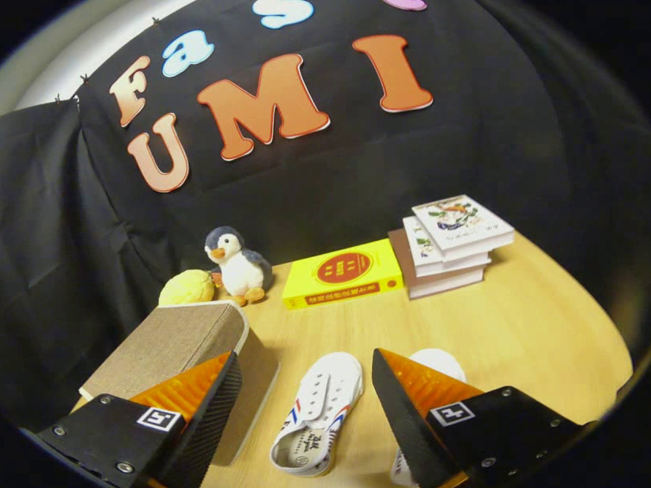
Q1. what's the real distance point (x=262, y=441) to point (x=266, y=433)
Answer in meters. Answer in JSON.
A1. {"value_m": 0.017}

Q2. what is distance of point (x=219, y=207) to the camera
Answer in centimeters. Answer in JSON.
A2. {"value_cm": 82.9}

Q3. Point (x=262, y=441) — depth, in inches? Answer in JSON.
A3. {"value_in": 9.2}

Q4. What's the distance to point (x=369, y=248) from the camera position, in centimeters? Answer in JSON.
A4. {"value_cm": 62.5}

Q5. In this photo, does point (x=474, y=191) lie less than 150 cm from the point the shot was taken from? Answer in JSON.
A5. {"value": true}

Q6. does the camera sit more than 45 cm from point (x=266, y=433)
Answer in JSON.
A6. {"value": false}

